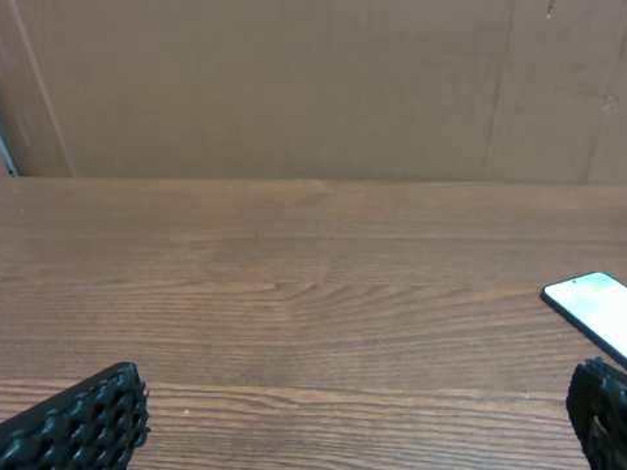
Query: Depth estimate for point (369, 405), please. Measure in cm.
Result: 28.3 cm
Query: Camera distance of point (60, 436)? Measure in cm.
Result: 7.1 cm
Query: Depth to point (301, 332), please. Measure in cm.
Result: 34.8 cm
Query: Please determine whether point (544, 448) is closer to the camera than point (224, 42). (Y/N)
Result: Y
Query: How far from the camera would you say point (212, 42) is? Measure in cm.
Result: 56.7 cm
Query: Estimate how far from the lens point (435, 388) is. Measure in cm.
Result: 29.1 cm
Query: How far would I have to move to get from point (301, 332) to point (212, 42) in a straight line? Measure in cm.
Result: 41.6 cm
